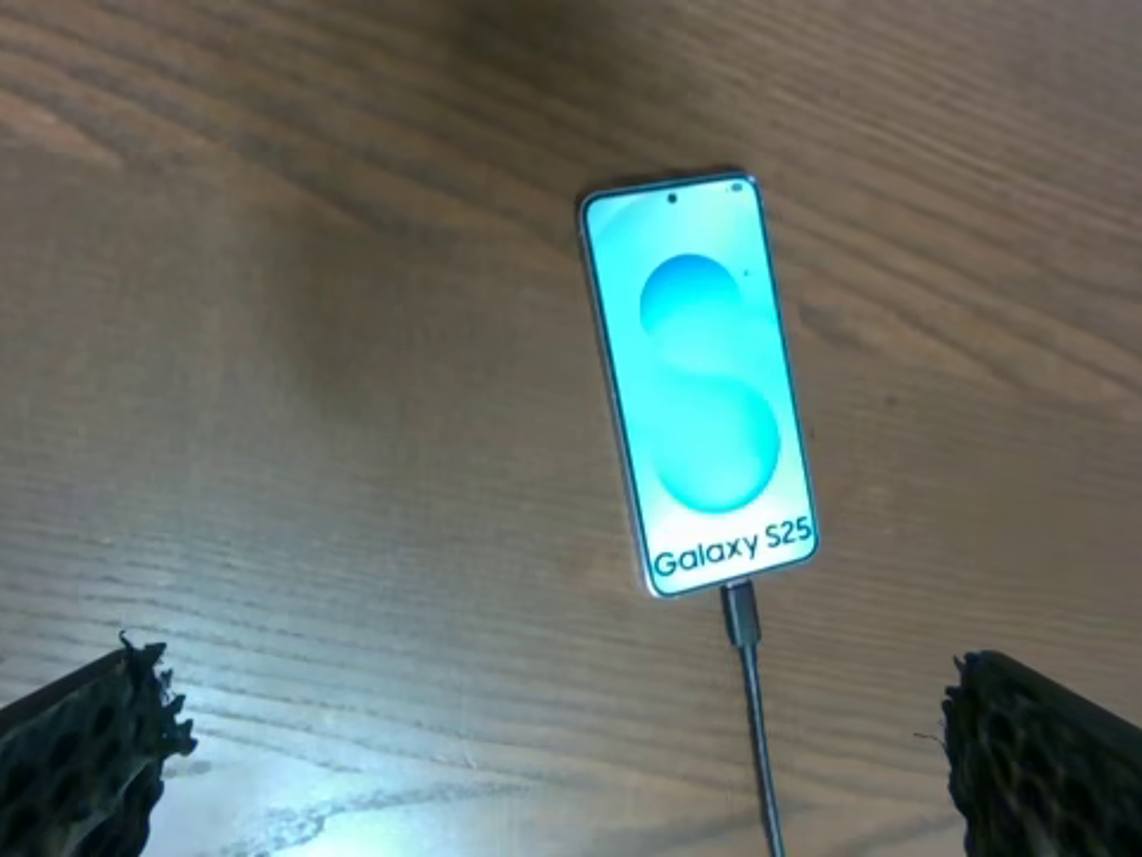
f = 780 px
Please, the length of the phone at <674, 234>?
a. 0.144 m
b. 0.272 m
a
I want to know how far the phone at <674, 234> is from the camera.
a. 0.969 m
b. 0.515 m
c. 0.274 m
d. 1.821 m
c
